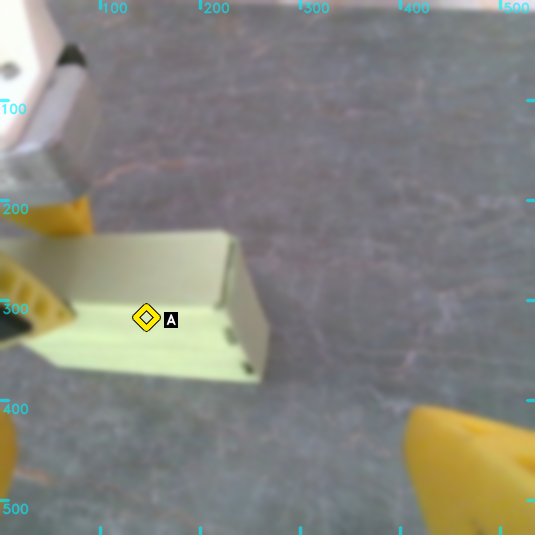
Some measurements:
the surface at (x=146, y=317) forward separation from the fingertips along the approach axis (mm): 108
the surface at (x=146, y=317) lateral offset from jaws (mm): 29 left
